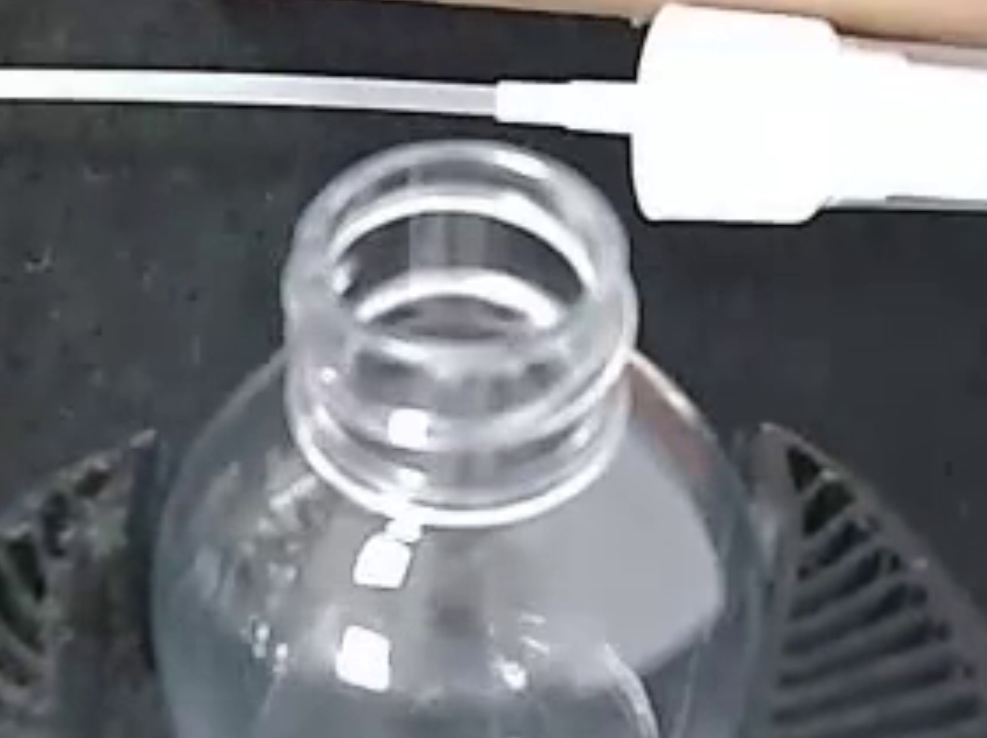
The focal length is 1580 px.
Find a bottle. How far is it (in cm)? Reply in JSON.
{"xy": [463, 578], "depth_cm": 10.6}
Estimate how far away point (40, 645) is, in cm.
11.0
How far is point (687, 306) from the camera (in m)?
0.180
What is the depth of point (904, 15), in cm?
16.1
